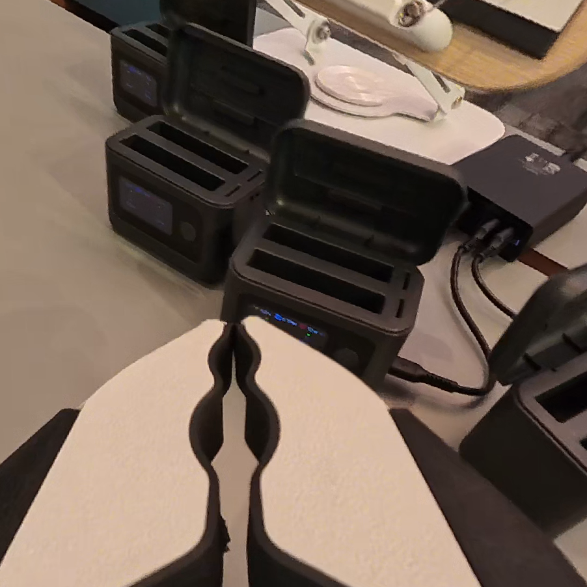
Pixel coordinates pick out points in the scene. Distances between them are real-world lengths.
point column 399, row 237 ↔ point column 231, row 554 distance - 0.146 meters.
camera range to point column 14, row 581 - 0.058 meters.
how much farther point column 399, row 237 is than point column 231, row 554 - 0.064 meters.
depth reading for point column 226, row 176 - 0.251 meters.
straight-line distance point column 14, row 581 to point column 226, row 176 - 0.212 meters.
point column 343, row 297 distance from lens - 0.220 meters.
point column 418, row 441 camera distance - 0.089 meters.
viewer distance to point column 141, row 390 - 0.096 meters.
